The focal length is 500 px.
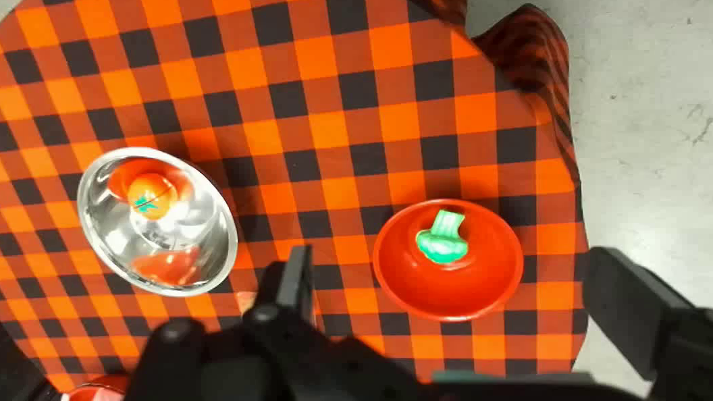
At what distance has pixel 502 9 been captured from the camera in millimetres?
1173

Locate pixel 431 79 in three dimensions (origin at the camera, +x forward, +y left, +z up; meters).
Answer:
(0.519, -0.078, 0.126)

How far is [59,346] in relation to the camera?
83.5 centimetres

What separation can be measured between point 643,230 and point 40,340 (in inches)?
56.52

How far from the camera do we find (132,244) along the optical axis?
2.004 ft

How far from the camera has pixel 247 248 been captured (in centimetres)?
66.6

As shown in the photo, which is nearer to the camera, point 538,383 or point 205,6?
point 538,383

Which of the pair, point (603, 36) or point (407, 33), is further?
point (603, 36)

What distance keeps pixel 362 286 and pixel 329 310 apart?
0.07m

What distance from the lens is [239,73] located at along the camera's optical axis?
0.55 meters

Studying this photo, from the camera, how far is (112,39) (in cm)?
56.3

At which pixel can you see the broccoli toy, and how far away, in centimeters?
[442,237], 55.6 centimeters

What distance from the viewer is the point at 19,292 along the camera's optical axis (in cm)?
79.0

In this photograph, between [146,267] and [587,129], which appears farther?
[587,129]

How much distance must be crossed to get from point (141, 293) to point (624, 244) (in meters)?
1.26

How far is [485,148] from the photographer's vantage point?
54.1 cm

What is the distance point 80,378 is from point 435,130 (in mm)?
762

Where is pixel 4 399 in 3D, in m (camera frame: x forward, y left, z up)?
(1.625, 1.166, -0.660)
